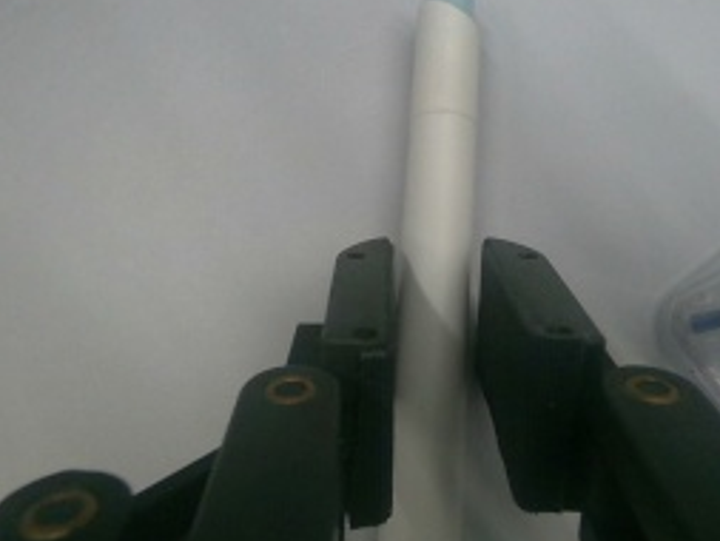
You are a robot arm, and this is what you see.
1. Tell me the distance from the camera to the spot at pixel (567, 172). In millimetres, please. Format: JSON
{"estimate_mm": 122}
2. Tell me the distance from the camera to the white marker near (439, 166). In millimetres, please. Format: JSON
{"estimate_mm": 112}
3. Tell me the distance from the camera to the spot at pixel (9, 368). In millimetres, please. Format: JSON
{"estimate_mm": 115}
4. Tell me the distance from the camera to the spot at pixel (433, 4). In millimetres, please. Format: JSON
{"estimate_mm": 121}
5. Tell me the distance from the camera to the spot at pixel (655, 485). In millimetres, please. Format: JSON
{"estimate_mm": 53}
